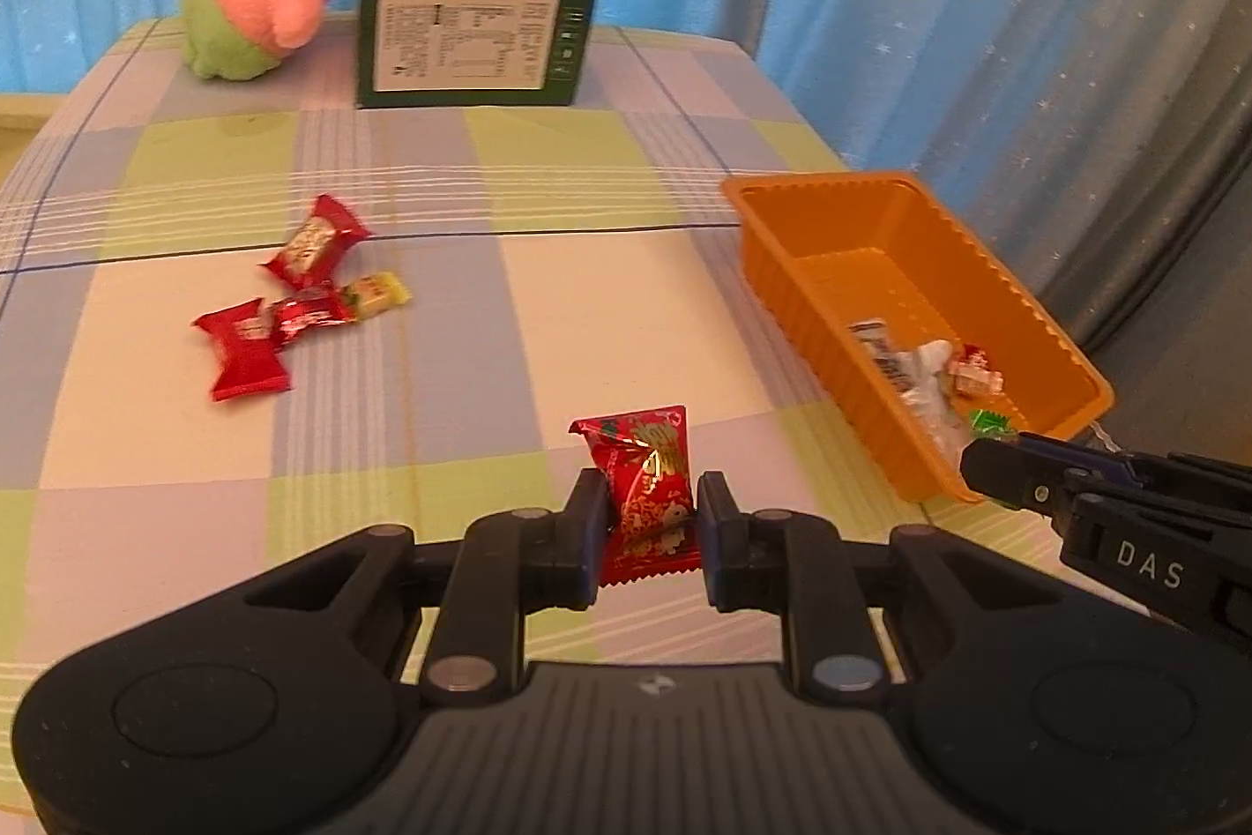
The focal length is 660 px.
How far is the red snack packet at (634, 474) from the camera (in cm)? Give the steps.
True span ~ 3.9 cm
Endpoints: (626, 413), (649, 575)
Span in pixels = sqrt((649 - 626)**2 + (575 - 413)**2) = 164 px
Distance = focal length * true span / span in pixels = 660 * 3.9 / 164 = 15.7 cm
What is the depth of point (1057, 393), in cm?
43.4
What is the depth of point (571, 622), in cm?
28.3
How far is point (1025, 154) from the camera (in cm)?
103.2
